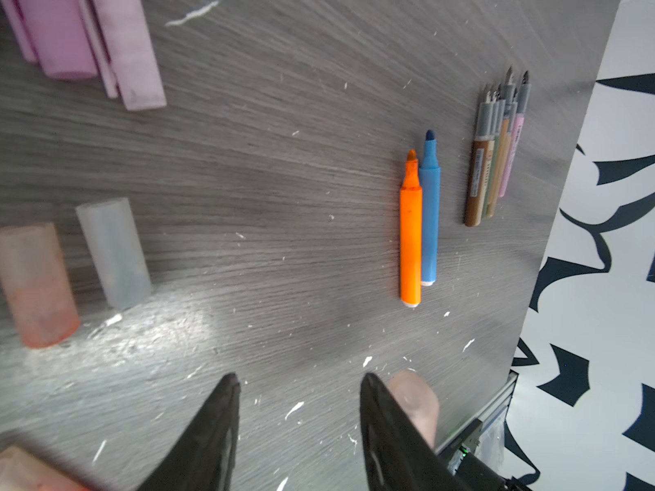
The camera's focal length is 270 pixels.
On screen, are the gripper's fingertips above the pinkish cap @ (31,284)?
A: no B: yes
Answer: A: no
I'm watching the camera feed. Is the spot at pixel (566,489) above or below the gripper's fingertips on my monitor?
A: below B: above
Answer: A: below
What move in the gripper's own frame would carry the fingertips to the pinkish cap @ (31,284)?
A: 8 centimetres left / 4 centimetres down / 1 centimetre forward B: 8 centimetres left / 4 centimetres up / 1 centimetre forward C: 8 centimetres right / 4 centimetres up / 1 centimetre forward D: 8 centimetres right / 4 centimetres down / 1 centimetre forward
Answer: B: 8 centimetres left / 4 centimetres up / 1 centimetre forward
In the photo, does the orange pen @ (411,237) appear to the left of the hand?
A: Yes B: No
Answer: B: No
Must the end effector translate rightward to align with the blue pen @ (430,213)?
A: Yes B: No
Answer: A: Yes
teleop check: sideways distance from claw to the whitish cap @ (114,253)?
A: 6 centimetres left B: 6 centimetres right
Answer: A: 6 centimetres left
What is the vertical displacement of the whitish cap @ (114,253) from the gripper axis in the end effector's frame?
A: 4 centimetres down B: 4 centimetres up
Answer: B: 4 centimetres up
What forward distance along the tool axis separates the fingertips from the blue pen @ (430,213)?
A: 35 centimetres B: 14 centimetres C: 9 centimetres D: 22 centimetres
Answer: B: 14 centimetres
